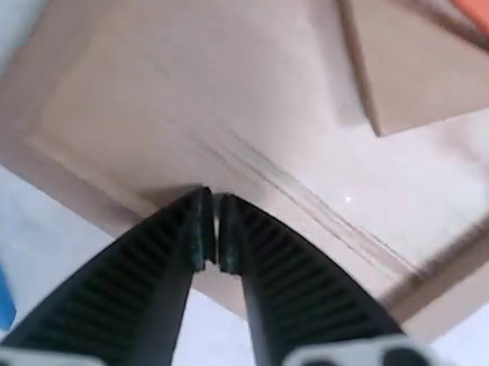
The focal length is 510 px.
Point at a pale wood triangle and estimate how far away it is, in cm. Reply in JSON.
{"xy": [422, 74], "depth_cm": 11.1}
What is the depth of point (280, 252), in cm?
10.6
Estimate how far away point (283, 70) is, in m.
0.12
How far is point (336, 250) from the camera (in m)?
0.14
